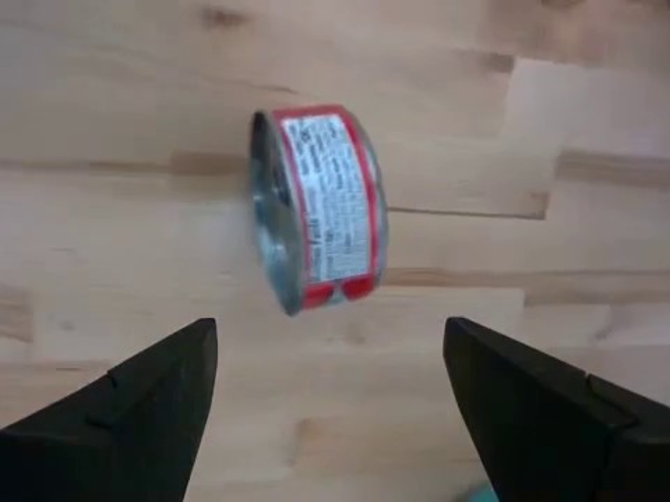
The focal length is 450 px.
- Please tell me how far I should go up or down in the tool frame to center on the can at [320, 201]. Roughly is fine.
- 2 centimeters up.
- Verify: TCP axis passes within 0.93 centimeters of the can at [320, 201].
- no
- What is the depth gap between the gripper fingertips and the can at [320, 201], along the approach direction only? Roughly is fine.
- 5 centimeters forward.
